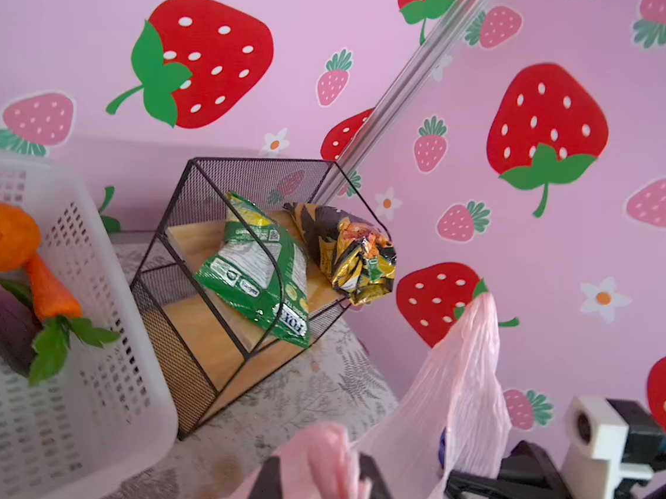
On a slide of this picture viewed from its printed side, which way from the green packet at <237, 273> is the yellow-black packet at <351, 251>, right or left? Right
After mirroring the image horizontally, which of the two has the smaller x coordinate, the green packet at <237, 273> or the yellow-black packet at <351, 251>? The yellow-black packet
